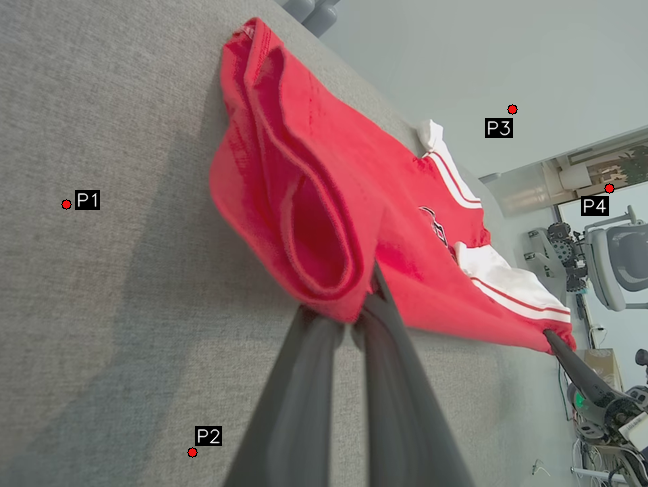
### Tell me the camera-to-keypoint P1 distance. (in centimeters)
~12 cm

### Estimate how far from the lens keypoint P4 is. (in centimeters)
~316 cm

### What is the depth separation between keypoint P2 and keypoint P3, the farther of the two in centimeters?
~70 cm

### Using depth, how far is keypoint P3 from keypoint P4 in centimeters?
~336 cm

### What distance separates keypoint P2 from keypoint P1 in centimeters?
~11 cm

